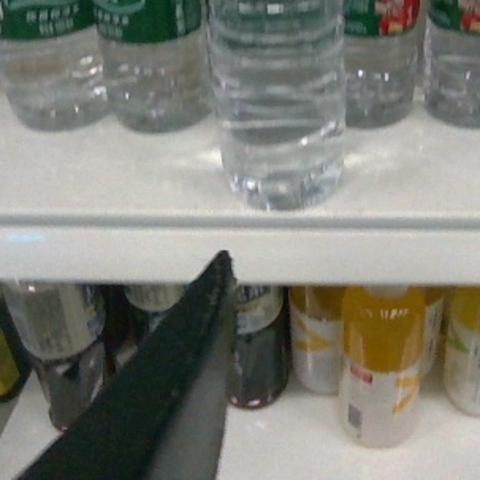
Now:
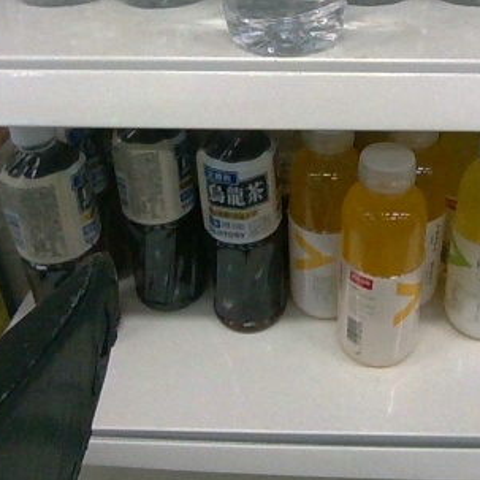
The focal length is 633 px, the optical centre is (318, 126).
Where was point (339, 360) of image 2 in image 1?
[340, 439]
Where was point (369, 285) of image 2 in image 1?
[369, 380]
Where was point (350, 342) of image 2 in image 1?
[351, 426]
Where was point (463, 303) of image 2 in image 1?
[461, 384]
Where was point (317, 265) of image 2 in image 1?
[319, 348]
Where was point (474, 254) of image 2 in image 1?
[472, 341]
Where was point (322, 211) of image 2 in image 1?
[322, 301]
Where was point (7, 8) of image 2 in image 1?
[8, 133]
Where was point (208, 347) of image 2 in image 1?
hidden
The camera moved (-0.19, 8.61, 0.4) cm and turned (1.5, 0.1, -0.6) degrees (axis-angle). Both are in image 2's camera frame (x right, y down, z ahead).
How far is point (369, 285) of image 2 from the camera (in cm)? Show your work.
Match in image 1: (369, 380)
Lens distortion: small
Corrected for the turn = (369, 380) rotated by (-1.5, -0.1, 0.6) degrees = (366, 400)
Parallax in y = 400 − 285 = 115 px
Pixels from centre = 400 − 126 = 274 px
Depth = (focal length × move down − pixels from centre × move ahead) / parallax = (633 × 8.61 − 274 × 0.4) / 115 = (5450.13 − 109.6) / 115 = 5340.53 / 115 = 46.4 cm
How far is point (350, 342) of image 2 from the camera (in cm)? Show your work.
Match in image 1: (351, 426)
Lens distortion: small
Corrected for the turn = (351, 426) rotated by (-1.5, -0.1, 0.6) degrees = (347, 447)
Parallax in y = 447 − 342 = 105 px
Pixels from centre = 447 − 126 = 321 px
Depth = (focal length × move down − pixels from centre × move ahead) / parallax = (633 × 8.61 − 321 × 0.4) / 105 = (5450.13 − 128.4) / 105 = 5321.73 / 105 = 50.7 cm
